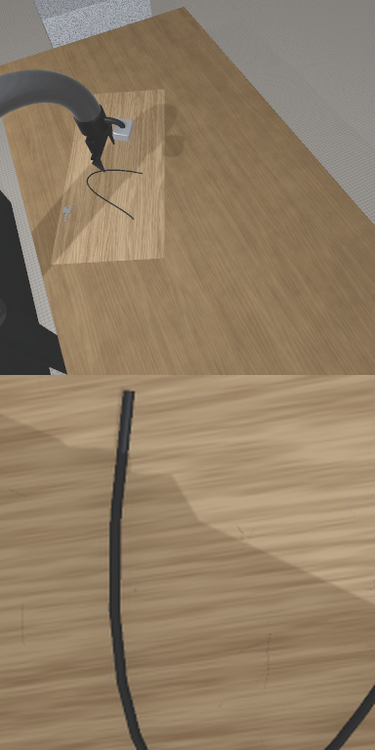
The surface at (257, 613) is how far from the camera? Tell me briefly. Looks like 8.2 inches.
distance from camera to the surface at (363, 706)? Tell me briefly. 8.4 inches from the camera.
How far off is the surface at (146, 506) from whoever took this picture? Answer in a sentence. The camera is 7.9 inches from the surface at (146, 506).
So how far away from us is the surface at (103, 476) in this picture? Tell me briefly. 7.8 inches.
Tell me if the surface at (61, 736) is beyond 4.8 inches from the camera. yep
For the log: distance between the surface at (146, 506) and the surface at (257, 613)? Tell me briefly. Around 2.1 inches.
